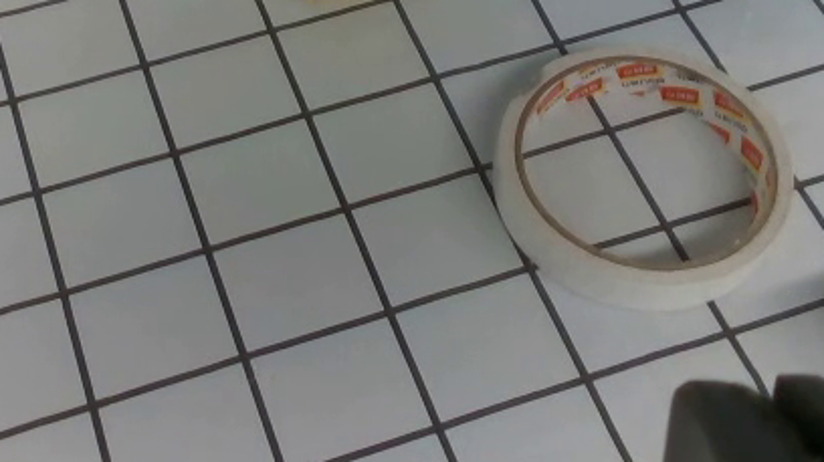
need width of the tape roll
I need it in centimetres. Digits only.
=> 9.2
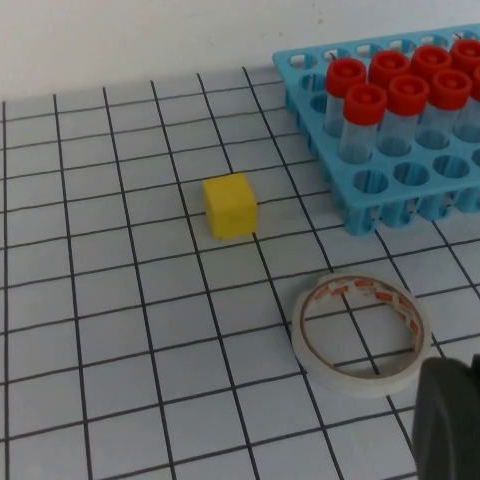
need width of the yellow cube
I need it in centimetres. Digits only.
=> 4.1
